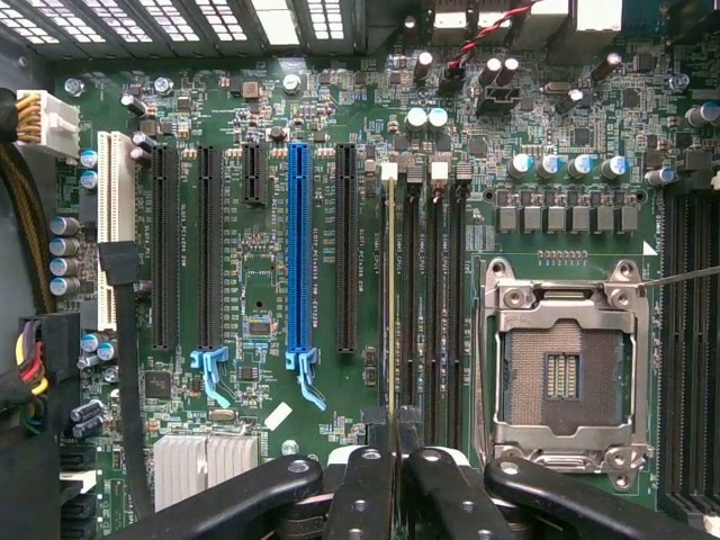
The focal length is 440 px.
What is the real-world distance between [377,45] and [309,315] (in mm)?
124

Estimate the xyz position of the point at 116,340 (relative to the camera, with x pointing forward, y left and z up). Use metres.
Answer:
(0.199, 0.110, -0.029)

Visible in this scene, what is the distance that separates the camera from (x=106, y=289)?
7.39 inches

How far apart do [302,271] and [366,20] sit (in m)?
0.106

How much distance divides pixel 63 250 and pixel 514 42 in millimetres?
218

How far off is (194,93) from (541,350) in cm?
19.4

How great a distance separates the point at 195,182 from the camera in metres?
0.201

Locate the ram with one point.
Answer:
[390,316]

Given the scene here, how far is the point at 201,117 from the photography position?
200 millimetres

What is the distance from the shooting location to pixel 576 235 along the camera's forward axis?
19.5 centimetres

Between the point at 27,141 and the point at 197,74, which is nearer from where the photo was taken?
the point at 27,141

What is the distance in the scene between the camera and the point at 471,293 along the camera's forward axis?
0.646 ft

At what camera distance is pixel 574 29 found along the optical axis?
16.8 centimetres

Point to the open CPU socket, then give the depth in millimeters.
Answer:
(564, 370), 194 millimeters

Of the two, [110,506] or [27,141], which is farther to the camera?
[110,506]

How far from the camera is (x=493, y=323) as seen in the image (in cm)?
19.5

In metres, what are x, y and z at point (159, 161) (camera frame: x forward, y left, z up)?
(0.193, 0.088, 0.050)

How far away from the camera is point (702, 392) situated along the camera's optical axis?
192 millimetres
